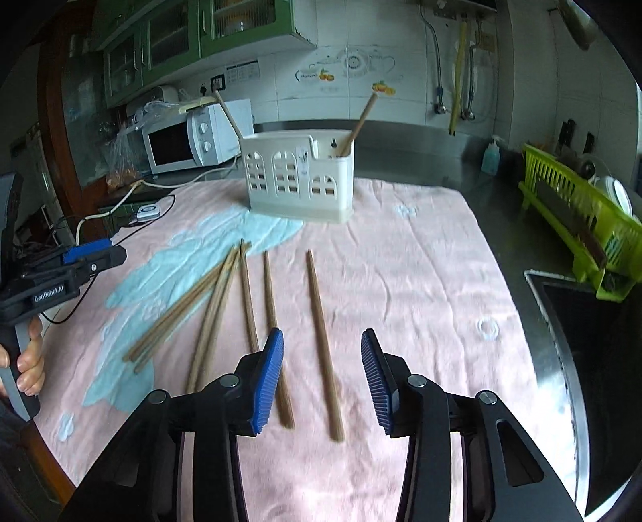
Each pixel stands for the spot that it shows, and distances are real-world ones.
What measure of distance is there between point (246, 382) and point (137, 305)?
0.302 metres

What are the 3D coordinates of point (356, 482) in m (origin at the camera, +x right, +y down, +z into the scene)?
(0.026, 0.150, 0.129)

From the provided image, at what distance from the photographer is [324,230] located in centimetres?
38.4

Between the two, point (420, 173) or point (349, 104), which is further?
point (349, 104)

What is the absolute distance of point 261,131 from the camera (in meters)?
1.036

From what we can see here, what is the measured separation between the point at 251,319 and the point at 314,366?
3.31 inches

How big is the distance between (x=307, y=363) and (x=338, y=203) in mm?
258

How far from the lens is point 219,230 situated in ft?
1.338

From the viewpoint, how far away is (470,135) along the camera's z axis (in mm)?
800

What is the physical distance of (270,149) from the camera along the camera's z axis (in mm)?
354

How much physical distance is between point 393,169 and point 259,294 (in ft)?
2.012

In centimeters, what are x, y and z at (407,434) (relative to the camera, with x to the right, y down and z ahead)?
(2.7, 5.0, 6.2)

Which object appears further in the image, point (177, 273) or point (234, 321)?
point (177, 273)

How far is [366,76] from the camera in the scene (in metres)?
0.778

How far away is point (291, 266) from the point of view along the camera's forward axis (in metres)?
0.318

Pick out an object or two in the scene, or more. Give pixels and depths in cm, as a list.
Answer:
- pink terry towel (421,281): 28.2 cm
- cream plastic utensil holder (299,180): 37.3 cm

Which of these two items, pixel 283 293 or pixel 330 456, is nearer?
pixel 330 456

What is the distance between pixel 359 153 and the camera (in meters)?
0.866
